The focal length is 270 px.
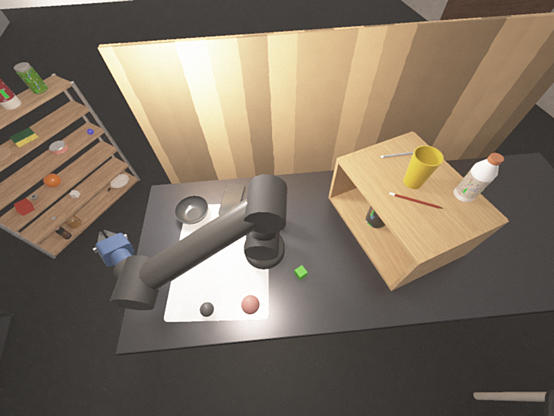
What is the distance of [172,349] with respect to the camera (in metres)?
0.790

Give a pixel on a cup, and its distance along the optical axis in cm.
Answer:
(420,169), 73.2 cm

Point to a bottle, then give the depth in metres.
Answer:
(478, 178), 0.704 metres

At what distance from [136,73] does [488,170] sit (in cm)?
108.5

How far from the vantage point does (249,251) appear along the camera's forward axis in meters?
0.818

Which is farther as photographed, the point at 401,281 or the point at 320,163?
the point at 320,163

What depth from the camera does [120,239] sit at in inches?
32.44

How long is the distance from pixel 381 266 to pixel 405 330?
0.792 metres

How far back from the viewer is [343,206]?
1.024m

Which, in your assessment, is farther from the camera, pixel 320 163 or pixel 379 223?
pixel 320 163

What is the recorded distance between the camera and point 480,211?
759 mm

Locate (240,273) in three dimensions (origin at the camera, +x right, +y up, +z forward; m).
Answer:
(-0.119, -0.215, 0.901)

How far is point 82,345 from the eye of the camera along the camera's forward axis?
56.98 inches

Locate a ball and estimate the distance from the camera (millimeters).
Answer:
(250, 304), 790 millimeters

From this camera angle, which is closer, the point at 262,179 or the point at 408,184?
the point at 262,179

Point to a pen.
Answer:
(415,200)

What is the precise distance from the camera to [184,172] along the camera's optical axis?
4.394ft

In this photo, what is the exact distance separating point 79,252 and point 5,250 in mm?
495

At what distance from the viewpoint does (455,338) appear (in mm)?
1419

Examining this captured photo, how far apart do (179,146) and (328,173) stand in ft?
2.142

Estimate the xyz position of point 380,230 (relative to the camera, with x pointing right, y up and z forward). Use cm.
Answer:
(36.3, -7.9, 96.5)
